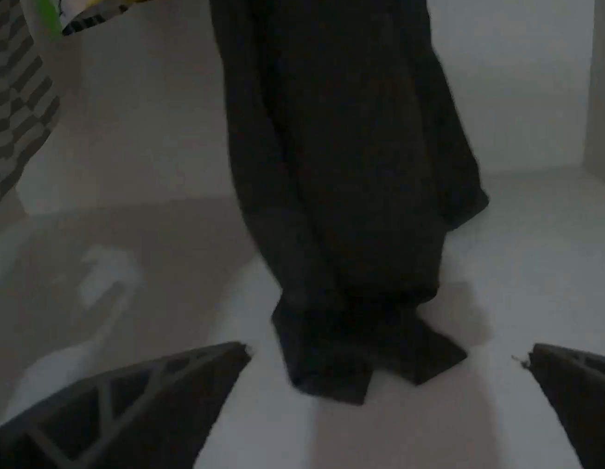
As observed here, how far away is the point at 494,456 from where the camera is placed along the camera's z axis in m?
0.247

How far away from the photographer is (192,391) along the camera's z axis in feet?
0.313

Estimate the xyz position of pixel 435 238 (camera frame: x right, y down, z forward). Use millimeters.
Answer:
(96, 3, 326)

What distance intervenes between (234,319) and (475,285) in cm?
21.9

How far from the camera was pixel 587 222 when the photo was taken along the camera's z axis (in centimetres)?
43.1

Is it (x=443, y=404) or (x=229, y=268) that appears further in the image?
(x=229, y=268)

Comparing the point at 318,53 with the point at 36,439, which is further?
the point at 318,53

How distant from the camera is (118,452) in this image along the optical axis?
0.075m

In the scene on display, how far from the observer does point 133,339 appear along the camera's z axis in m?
0.421

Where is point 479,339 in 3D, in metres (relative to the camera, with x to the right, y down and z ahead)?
(0.133, 0.082, 0.329)

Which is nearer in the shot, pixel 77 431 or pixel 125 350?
pixel 77 431

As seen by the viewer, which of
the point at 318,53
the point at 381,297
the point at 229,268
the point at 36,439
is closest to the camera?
the point at 36,439

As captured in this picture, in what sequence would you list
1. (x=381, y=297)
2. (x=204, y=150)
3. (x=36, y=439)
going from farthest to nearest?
(x=204, y=150) → (x=381, y=297) → (x=36, y=439)

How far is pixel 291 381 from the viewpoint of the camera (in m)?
0.333

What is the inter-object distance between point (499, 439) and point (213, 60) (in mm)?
620

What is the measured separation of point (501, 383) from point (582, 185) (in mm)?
342

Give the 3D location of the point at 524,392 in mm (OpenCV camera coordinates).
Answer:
(144, 107, 277)

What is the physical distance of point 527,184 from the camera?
532 millimetres

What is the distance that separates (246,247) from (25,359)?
241 mm

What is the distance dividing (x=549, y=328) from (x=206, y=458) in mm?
263

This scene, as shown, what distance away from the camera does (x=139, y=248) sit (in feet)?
1.905

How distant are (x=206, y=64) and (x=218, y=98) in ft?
0.169

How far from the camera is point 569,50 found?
0.543 metres
